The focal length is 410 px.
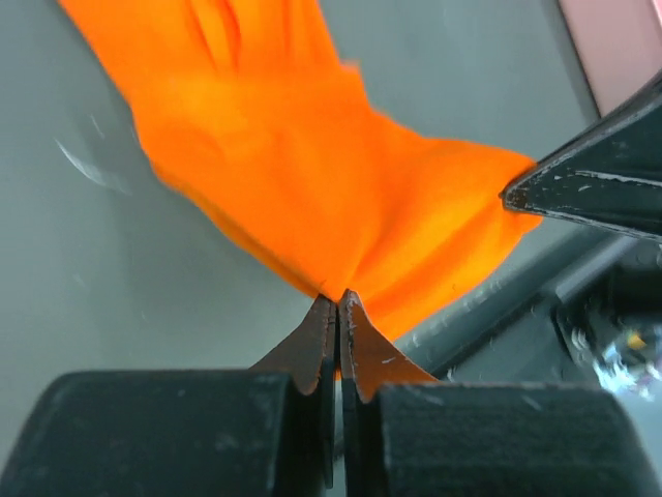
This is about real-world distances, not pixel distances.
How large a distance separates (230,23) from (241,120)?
7.2 cm

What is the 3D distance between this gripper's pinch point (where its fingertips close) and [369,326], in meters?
0.043

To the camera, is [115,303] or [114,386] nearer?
[114,386]

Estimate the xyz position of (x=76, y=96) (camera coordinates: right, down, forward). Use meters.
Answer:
(-0.158, -0.092, 0.242)

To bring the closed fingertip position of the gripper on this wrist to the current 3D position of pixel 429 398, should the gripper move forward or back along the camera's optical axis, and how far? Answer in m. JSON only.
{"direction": "back", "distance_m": 0.116}

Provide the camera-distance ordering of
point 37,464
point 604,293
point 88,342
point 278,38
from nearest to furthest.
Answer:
point 37,464, point 88,342, point 278,38, point 604,293

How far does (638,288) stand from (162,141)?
1.454 feet

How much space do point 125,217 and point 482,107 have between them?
32.2 centimetres

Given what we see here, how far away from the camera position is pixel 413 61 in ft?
1.160

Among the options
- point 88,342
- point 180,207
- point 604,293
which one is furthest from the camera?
point 604,293

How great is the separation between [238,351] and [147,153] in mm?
135

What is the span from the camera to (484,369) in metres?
0.346

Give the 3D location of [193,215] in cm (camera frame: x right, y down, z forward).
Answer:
(-9.3, -2.2, 26.4)

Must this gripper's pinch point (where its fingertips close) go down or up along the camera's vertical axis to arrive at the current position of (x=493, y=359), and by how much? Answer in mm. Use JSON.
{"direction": "down", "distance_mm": 78}

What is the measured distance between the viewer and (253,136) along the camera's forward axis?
0.813 ft

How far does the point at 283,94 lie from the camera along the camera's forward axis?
0.271 metres

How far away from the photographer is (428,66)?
360 millimetres

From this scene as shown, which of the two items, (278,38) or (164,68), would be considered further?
(278,38)

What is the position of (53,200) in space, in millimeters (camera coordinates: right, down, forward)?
(-164, -28, 232)

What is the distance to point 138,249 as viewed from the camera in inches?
9.76

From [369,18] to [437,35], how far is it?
7.1cm

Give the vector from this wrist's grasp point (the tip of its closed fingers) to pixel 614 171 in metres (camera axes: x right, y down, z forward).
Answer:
(0.123, -0.054, 0.029)

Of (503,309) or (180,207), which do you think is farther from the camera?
(503,309)

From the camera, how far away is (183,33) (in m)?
0.253

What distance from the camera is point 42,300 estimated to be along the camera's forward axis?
0.738ft

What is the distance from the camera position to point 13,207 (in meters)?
0.224

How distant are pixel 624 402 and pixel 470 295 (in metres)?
0.231
